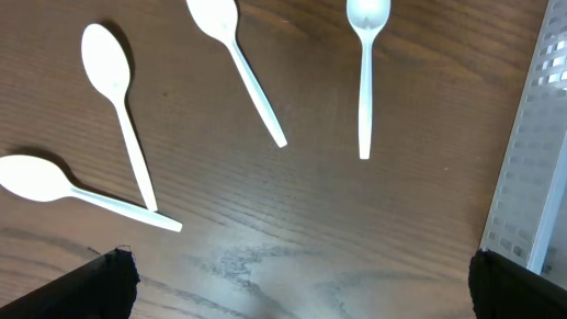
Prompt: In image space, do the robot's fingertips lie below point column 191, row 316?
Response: No.

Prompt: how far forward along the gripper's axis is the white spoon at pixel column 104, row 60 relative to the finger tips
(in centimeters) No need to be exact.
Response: Approx. 24cm.

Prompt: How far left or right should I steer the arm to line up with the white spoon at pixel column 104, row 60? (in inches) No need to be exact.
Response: I'd say 7in left.

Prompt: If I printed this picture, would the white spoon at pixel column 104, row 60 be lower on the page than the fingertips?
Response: No.

